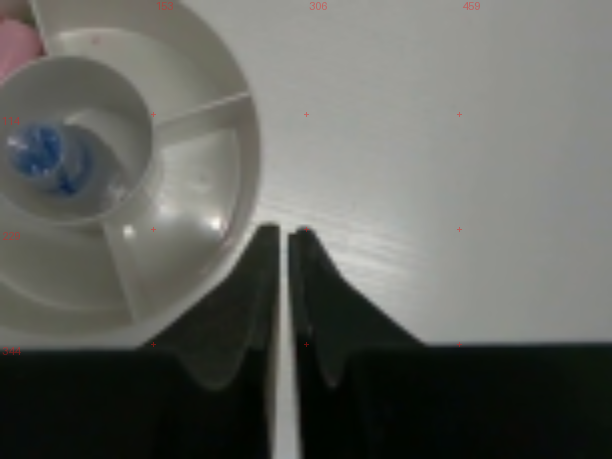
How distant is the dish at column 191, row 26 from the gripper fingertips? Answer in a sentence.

Measured at the fingertips, my distance to the dish at column 191, row 26 is 0.150 m.

